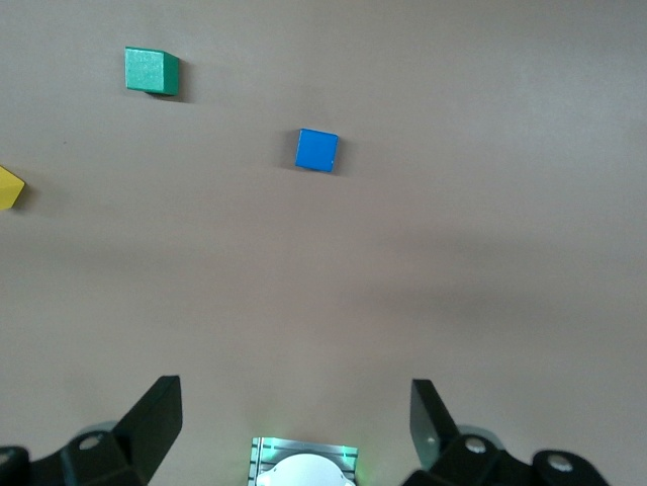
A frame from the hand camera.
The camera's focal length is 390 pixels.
point column 450, row 301 camera range (inches): 25.2
point column 383, row 455 minus the blue cube located at column 316, row 151 depth (inches): 8.2
measured depth of point column 24, row 143 (inches): 22.0
point column 476, row 82 distance from lens (inches): 21.4
measured depth of point column 240, row 128 (inches): 22.0
point column 24, row 143 distance from the blue cube located at column 316, row 151 (inches): 16.7
larger camera distance point column 411, row 330 or point column 388, row 110: point column 411, row 330
